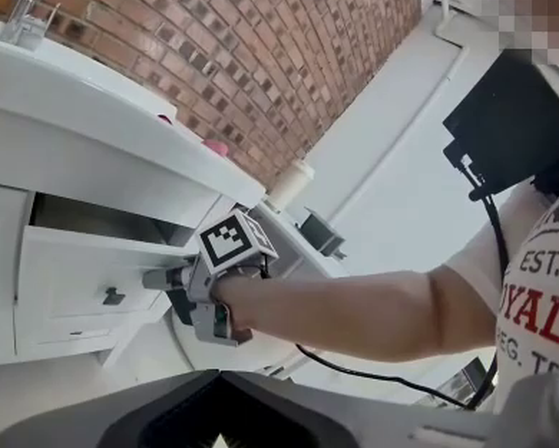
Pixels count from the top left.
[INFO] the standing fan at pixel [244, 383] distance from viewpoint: No standing fan in view
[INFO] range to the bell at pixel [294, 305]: Can't see any bell
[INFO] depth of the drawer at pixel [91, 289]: 10.9 inches
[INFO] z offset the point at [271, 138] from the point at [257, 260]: 40.3 inches
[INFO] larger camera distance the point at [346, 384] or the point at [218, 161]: The point at [346, 384]
